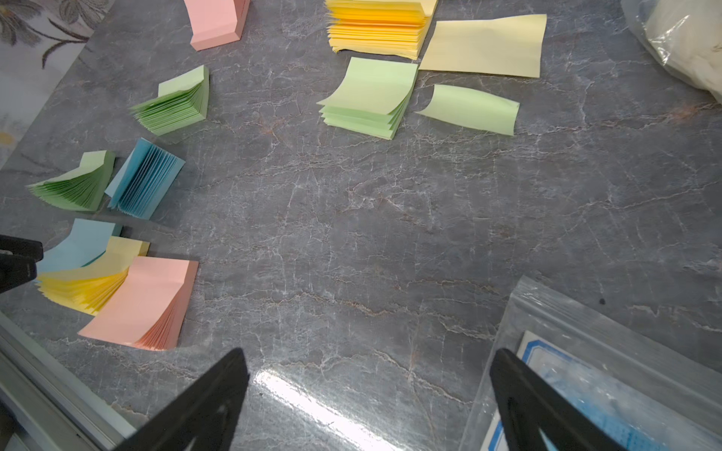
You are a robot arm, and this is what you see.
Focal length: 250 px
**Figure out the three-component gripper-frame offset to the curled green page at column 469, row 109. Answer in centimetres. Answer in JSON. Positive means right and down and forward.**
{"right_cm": 9.0, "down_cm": -6.7, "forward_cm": 18.7}

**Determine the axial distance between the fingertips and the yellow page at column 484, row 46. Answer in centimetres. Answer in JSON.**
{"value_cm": 23.2}

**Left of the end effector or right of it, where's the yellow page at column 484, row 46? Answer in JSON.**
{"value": "right"}

